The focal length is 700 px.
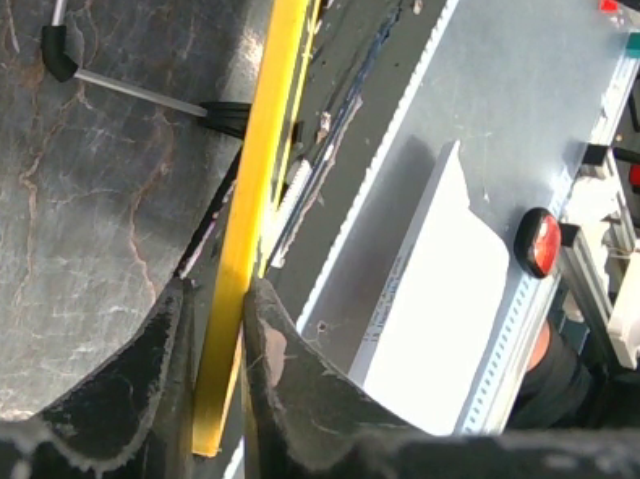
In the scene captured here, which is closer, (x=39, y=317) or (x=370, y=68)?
(x=39, y=317)

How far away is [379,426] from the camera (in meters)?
0.08

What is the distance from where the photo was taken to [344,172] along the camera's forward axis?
49.7cm

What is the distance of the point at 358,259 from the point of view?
53.6 cm

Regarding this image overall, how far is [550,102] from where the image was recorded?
2.550 ft

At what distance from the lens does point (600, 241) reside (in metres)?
0.94

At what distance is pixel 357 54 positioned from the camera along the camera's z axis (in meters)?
0.48

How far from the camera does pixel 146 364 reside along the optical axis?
0.314 feet

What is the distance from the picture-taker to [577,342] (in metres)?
1.04

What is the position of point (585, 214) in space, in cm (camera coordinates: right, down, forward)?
(31.2, -3.1, 88.0)

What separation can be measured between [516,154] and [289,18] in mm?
636

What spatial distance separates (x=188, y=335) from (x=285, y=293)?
358mm

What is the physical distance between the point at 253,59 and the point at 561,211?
0.57 meters

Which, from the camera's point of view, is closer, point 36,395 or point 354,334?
point 36,395

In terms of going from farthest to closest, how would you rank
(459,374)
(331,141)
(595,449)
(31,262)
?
(459,374)
(331,141)
(31,262)
(595,449)

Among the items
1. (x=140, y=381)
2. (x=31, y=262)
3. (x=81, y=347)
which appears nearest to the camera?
(x=140, y=381)

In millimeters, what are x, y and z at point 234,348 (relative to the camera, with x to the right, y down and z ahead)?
(-16, 21, 133)

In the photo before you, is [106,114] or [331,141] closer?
[106,114]

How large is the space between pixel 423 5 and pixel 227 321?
18.00 inches

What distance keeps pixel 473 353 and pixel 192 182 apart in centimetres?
39.2

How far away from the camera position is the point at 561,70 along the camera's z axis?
2.566 feet

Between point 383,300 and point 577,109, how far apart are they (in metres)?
0.45

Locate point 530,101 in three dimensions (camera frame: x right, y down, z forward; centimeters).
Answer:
(21.0, -14.1, 73.5)
